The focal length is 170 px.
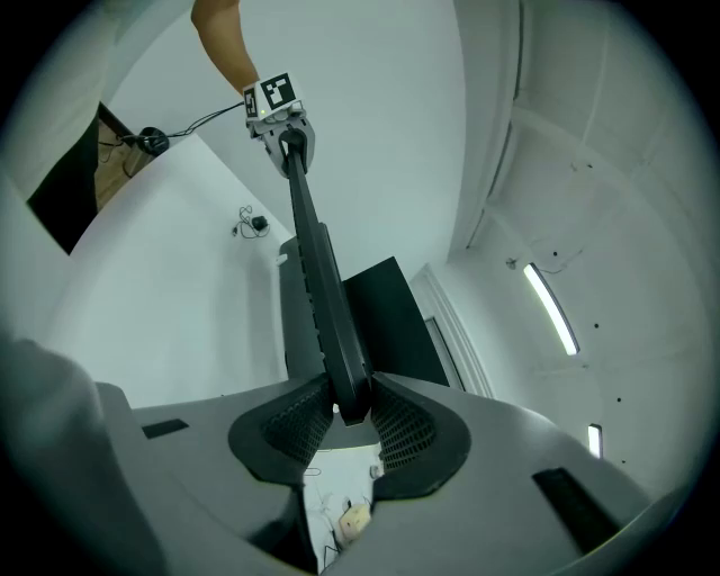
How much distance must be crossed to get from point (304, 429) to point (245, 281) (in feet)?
1.796

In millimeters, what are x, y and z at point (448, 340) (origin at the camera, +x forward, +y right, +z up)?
(2932, 1736, -994)

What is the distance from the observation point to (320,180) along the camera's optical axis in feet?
4.338

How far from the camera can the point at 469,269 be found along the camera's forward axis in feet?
10.323

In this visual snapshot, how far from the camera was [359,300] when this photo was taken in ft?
2.177

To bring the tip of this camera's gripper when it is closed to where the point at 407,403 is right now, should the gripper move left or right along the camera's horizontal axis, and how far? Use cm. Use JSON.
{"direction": "right", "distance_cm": 2.9}

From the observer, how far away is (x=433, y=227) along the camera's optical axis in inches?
91.87

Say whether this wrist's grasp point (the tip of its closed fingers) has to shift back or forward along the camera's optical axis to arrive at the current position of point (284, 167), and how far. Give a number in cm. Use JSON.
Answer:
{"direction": "forward", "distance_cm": 17.0}

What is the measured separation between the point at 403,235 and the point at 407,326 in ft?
6.532

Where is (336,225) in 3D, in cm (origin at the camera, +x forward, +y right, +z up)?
(180.4, -21.6, 68.5)

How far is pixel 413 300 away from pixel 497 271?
11.107 feet

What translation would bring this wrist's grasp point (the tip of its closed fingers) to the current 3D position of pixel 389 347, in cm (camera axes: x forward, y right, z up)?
(45.5, 12.1, -15.0)

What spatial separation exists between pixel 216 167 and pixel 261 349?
0.712m

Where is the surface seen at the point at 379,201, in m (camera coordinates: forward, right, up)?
(1.695, 0.245, 0.916)

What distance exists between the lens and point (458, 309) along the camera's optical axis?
115.12 inches

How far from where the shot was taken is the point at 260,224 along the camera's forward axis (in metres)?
0.649

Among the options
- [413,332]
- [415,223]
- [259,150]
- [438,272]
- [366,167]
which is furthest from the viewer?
[438,272]

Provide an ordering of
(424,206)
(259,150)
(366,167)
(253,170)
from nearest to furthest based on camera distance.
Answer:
1. (259,150)
2. (253,170)
3. (366,167)
4. (424,206)

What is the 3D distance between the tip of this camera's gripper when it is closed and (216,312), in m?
0.423

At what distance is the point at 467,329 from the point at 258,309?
10.251ft

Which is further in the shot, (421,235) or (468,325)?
(468,325)

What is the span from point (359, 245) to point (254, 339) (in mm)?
1916

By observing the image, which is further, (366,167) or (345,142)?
(366,167)

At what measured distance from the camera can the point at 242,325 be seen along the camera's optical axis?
1.375 ft

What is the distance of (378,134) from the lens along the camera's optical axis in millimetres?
1099

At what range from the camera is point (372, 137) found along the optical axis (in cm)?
111.4

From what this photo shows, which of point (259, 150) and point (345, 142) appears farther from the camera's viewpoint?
point (345, 142)
